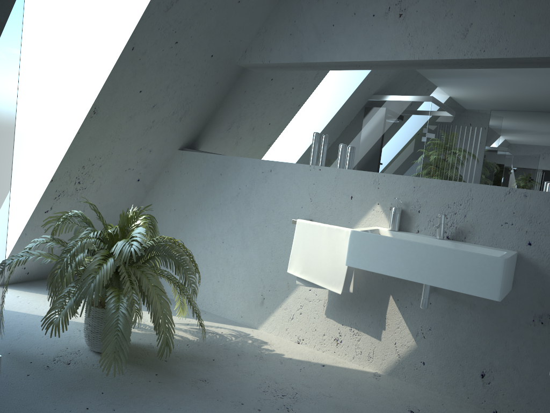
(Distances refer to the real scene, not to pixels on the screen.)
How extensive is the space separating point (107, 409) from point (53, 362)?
59 cm

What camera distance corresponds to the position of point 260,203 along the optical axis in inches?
136

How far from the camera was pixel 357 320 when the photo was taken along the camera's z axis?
3036 millimetres

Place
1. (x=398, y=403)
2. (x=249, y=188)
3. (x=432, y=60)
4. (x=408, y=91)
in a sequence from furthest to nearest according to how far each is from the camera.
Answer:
(x=249, y=188) → (x=408, y=91) → (x=432, y=60) → (x=398, y=403)

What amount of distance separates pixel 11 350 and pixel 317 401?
1.71m

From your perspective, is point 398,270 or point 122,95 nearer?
point 398,270

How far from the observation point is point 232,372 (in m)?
2.71

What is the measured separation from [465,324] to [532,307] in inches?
14.1

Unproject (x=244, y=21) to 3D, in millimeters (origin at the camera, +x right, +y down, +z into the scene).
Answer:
(-214, -1280, 3303)

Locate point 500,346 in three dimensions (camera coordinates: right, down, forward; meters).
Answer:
(1.22, 0.76, 2.58)

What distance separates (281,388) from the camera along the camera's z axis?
259 cm

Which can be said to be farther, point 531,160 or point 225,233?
point 225,233

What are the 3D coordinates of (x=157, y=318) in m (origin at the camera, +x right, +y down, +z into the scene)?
(-0.62, 0.59, 2.52)

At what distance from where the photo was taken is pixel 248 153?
3.66 meters

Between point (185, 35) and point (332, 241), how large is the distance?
1.62 meters

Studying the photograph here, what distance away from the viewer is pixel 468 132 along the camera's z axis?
2.78 meters

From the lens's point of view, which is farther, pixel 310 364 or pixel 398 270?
pixel 310 364

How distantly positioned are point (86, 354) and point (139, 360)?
30 cm

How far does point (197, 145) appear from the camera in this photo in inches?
155

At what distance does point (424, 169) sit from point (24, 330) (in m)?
2.65

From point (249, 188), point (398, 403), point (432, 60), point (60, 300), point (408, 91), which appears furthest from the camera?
point (249, 188)

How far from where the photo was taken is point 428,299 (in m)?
2.62

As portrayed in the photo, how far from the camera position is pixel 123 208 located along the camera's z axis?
4.03m
